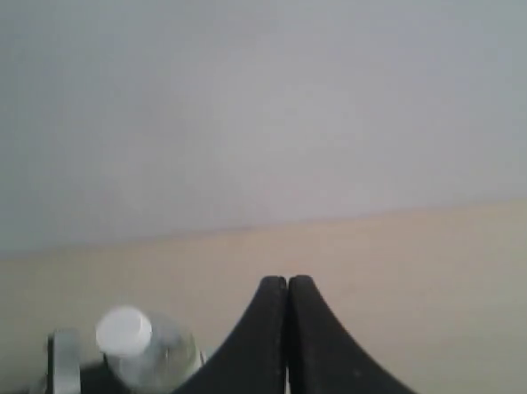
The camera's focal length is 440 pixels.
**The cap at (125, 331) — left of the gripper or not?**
Yes.

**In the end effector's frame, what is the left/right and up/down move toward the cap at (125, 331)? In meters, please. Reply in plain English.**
To line the gripper up with the cap at (125, 331) in its own frame, it should move 0.12m to the left and 0.15m down.

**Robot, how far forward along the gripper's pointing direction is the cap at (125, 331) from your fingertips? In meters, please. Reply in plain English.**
The forward distance from the fingertips along the gripper's axis to the cap at (125, 331) is 0.18m.

